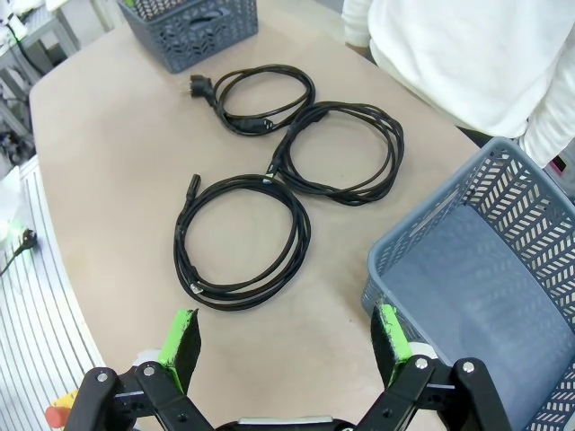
How far away does the plug near x=255, y=126 sit from the point where this was shot? (in inches)
17.0
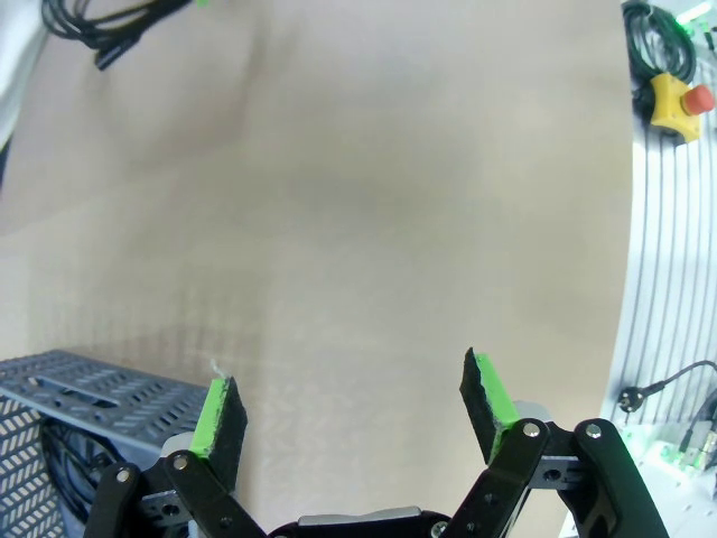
How far away does the yellow stop button near x=672, y=101 sit from the point where this was shot? (in inches)
15.2
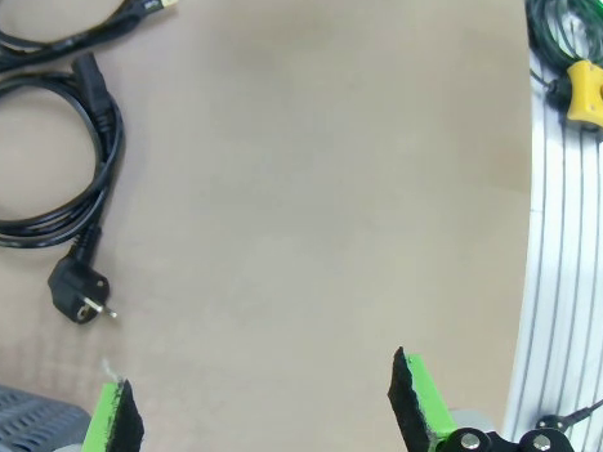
How far away does the spot at pixel x=150, y=438 sit from the point where this was shot? (in inches)
11.8
